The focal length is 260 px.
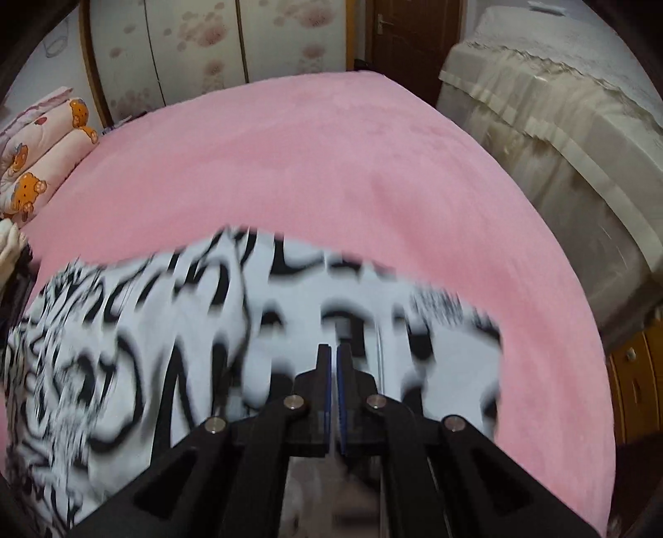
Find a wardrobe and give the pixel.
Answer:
(207,42)

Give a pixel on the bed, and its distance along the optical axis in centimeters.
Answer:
(332, 166), 31.8 centimeters

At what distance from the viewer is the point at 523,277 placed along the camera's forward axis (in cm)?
20.4

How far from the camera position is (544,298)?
190 millimetres

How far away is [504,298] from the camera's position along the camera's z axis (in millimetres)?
192

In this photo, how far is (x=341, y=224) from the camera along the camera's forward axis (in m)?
0.247

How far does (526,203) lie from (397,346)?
30.9cm

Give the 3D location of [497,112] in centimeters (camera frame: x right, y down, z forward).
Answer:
(69.4, -72.1, 71.5)

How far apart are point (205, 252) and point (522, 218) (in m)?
0.371

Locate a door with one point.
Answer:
(414, 42)

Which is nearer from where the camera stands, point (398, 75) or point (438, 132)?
point (438, 132)

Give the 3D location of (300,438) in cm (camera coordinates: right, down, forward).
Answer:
(-0.9, 4.6, 6.5)

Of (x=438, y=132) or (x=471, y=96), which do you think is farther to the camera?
(x=471, y=96)

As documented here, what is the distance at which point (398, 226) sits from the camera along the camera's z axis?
243 millimetres

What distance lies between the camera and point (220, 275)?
191 mm

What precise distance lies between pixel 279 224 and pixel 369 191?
11.1 centimetres

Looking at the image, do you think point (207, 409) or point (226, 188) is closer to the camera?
point (207, 409)

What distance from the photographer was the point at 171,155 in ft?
1.361

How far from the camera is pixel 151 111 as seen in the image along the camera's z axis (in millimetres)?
1355

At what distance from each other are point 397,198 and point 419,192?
0.035 metres
